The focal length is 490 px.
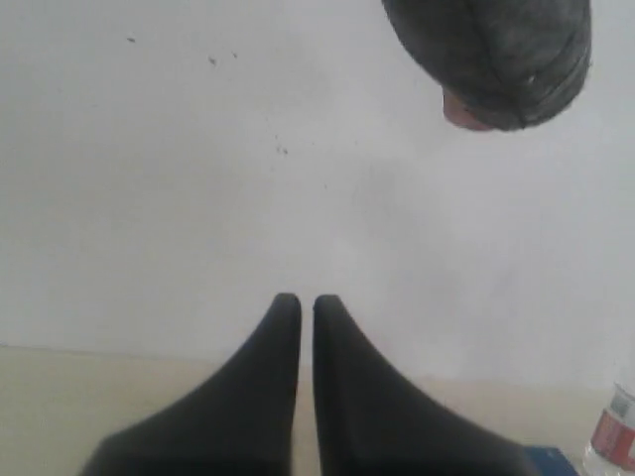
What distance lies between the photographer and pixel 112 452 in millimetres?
52

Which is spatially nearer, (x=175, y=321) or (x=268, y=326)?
(x=268, y=326)

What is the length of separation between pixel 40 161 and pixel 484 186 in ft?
1.717

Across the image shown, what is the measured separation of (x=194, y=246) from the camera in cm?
59.5

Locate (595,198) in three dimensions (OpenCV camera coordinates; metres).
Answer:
(0.375, -0.022, 0.660)

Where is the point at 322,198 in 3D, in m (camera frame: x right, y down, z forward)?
(0.010, -0.021, 0.601)

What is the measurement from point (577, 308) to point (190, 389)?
558 mm

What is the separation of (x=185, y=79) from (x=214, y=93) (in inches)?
1.32

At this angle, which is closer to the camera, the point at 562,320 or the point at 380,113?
the point at 380,113

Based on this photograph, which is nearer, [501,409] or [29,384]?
[29,384]

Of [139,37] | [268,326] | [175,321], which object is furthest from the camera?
[175,321]

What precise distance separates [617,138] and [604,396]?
42.1cm

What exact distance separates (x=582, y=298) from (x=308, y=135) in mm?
479

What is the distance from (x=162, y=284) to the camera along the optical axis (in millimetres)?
605

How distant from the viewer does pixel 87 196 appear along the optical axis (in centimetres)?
55.2

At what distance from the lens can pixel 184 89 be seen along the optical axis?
0.530m

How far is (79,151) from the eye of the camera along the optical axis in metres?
0.533

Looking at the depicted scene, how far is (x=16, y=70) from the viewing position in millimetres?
495

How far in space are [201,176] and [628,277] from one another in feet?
2.042

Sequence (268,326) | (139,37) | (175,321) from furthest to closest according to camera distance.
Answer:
(175,321) > (139,37) > (268,326)

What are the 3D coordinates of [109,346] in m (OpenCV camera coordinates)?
(-0.261, 0.166, 0.625)

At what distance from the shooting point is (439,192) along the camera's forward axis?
0.624 m

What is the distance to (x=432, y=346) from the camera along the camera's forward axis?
709 millimetres
